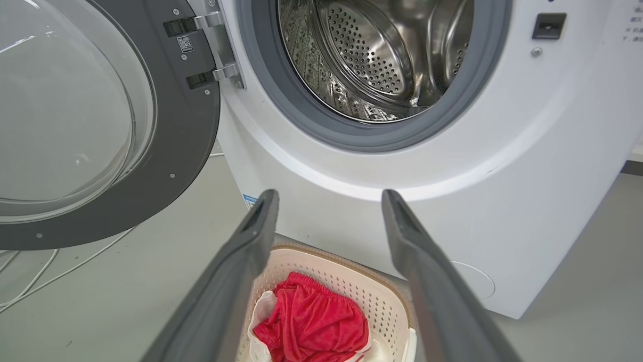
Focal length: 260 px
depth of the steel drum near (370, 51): 687 mm.
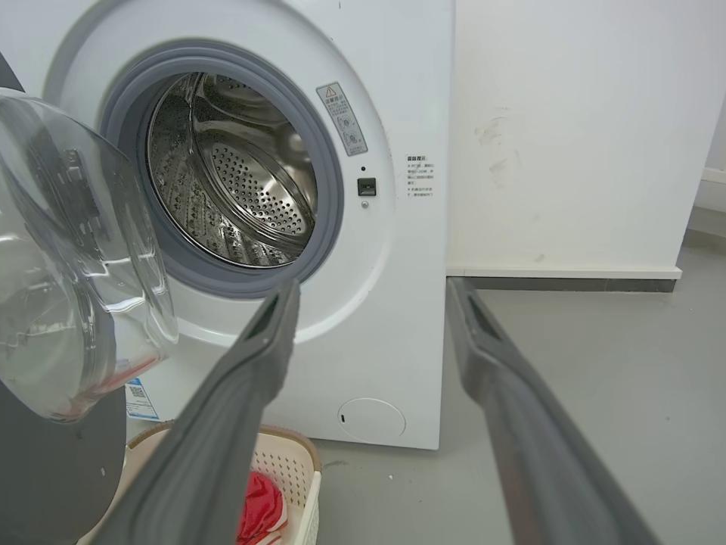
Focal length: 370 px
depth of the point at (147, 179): 584 mm.
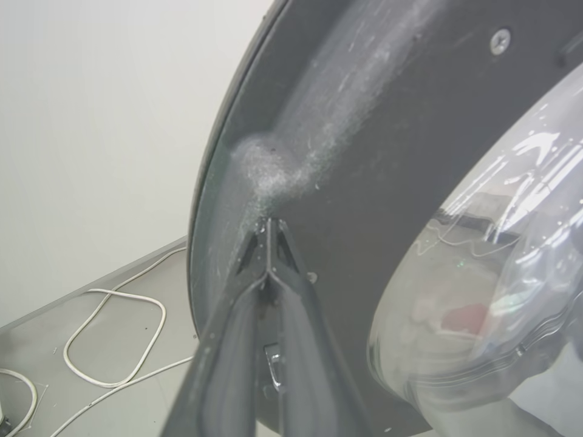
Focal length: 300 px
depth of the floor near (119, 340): 700 mm.
